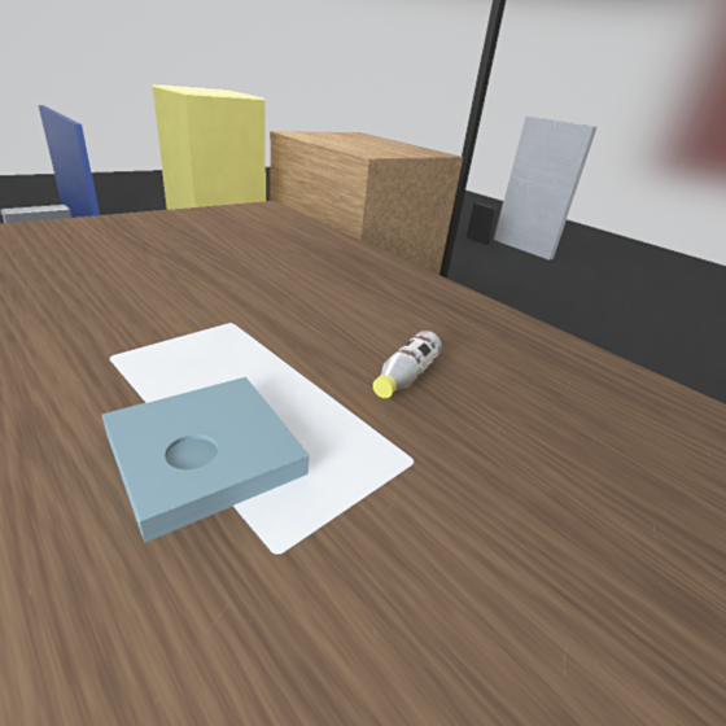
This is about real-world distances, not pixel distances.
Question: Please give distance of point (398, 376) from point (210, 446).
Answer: 11 inches

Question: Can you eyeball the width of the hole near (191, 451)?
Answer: 2 inches

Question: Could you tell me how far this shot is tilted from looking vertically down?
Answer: 58°

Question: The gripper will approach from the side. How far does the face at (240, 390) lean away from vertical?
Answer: 90°

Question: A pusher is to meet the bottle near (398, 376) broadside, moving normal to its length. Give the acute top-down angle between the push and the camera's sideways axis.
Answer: 27°

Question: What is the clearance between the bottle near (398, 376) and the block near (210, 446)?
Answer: 6 inches

